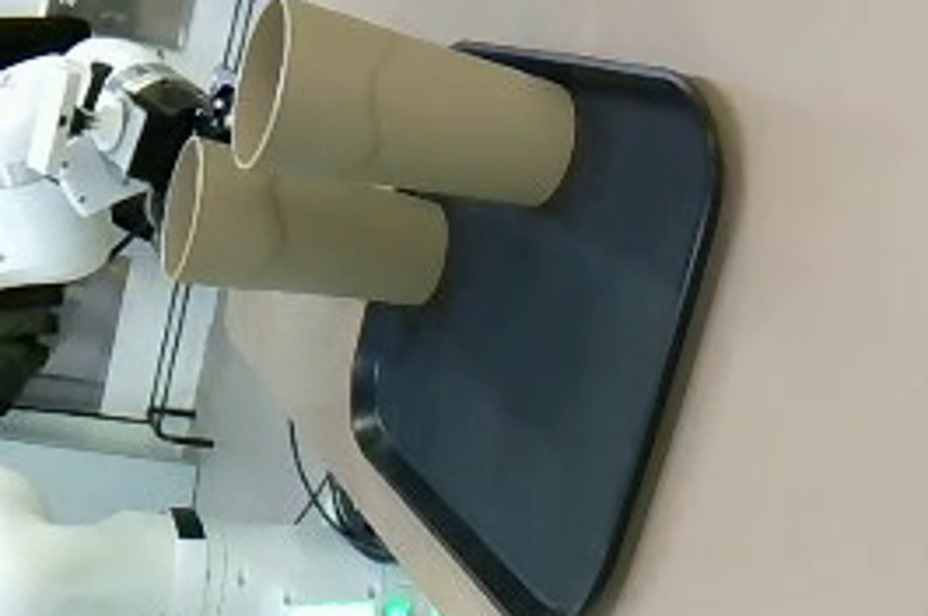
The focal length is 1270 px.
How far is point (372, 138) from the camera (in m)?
0.582
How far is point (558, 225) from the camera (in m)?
0.625
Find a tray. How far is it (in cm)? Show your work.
Location: (509, 400)
Edges: (454, 555), (617, 67)
Span in pixels = √((617 − 454)² + (555 − 67)²) = 515 px
Actual span ≈ 26.5 cm
Distance from the camera = focal length × actual span / span in pixels = 1270 × 26.5 / 515 = 65.3 cm
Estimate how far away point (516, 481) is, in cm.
63.2
